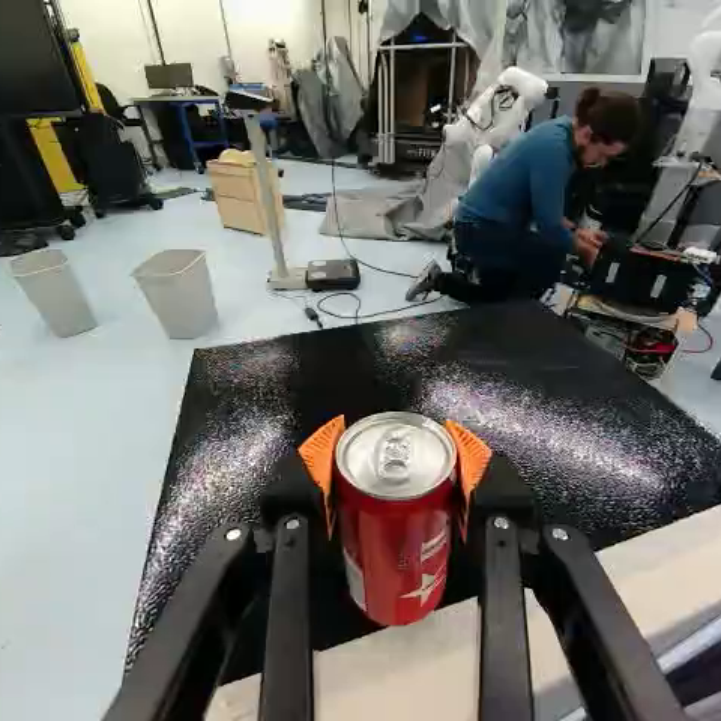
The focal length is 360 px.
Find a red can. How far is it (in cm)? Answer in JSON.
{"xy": [394, 457], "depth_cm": 16.6}
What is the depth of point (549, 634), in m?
0.204
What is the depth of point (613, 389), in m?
0.374
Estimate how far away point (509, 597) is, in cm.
10.1
